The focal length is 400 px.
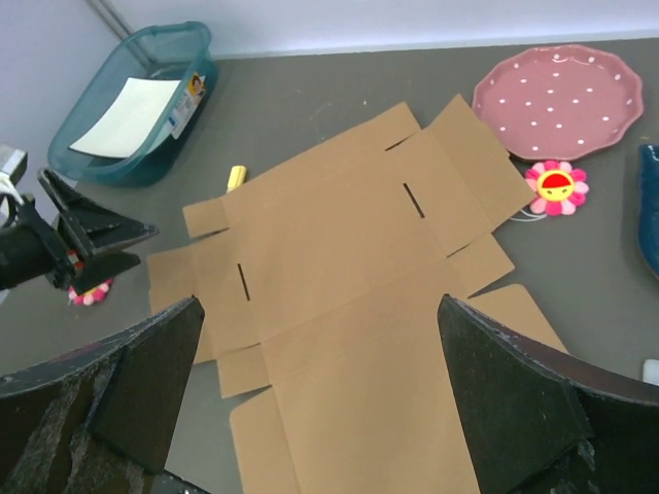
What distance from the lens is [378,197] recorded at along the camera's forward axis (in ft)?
1.83

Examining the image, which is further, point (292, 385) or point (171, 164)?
point (171, 164)

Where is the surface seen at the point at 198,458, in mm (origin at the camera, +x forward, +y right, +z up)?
(476, -156, -248)

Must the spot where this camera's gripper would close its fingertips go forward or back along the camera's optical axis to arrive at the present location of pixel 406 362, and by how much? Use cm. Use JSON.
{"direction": "forward", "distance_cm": 30.0}

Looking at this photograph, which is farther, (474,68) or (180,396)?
(474,68)

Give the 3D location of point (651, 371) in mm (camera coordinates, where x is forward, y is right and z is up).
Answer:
(371, 300, -112)

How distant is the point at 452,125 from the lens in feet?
1.80

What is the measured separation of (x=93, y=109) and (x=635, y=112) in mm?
901

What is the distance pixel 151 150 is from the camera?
0.67 metres

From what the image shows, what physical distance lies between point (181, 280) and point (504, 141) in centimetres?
48.6

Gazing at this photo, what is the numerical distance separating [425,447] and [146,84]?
828 millimetres

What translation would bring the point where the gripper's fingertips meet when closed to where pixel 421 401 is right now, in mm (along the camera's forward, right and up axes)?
(278, 102, -141)

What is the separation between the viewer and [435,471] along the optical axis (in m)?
0.39

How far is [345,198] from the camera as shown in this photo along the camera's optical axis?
0.58 m

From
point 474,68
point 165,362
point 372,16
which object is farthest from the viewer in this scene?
point 372,16

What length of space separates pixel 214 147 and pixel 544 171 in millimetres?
525

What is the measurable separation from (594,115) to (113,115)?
82.6 cm

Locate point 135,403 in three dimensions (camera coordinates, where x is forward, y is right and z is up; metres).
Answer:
(0.098, -0.047, -0.038)

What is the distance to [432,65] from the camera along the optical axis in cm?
63.7

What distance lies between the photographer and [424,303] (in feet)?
1.55

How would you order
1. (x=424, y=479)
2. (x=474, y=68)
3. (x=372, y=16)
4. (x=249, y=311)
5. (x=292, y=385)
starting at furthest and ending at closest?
1. (x=372, y=16)
2. (x=474, y=68)
3. (x=249, y=311)
4. (x=292, y=385)
5. (x=424, y=479)

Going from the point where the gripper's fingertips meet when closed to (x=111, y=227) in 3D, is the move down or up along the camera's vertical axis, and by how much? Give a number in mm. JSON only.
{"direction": "up", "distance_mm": 44}

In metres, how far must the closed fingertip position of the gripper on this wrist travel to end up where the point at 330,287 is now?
0.37

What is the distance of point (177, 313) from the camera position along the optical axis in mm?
127

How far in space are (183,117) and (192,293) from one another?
0.34 metres

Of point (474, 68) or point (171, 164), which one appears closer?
point (474, 68)

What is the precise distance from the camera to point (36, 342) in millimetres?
648
